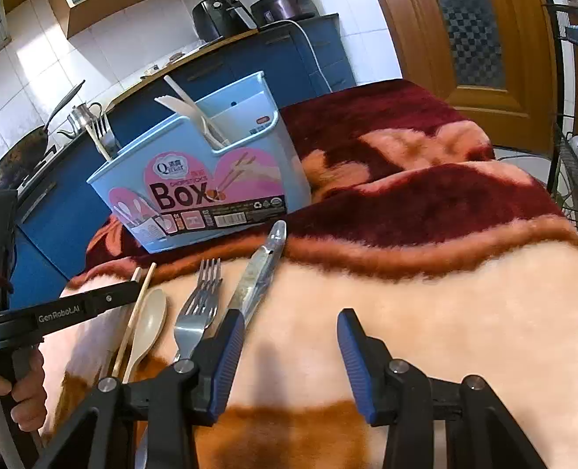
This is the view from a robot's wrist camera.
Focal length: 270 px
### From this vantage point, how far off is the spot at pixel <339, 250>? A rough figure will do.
16 cm

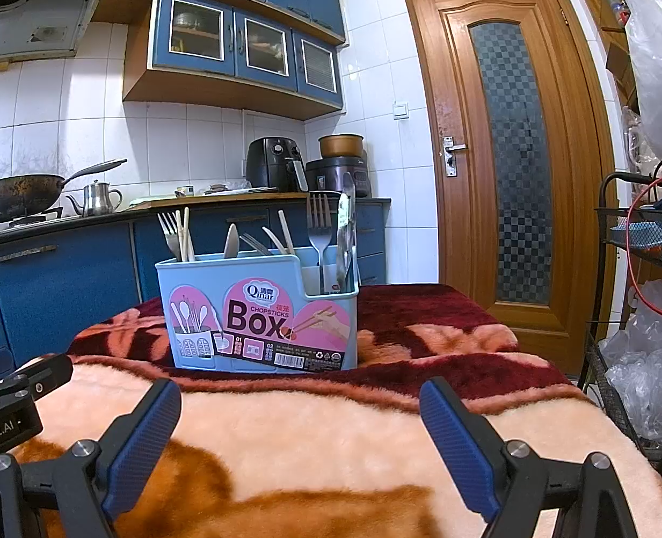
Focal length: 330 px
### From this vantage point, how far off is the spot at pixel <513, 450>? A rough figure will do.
7 cm

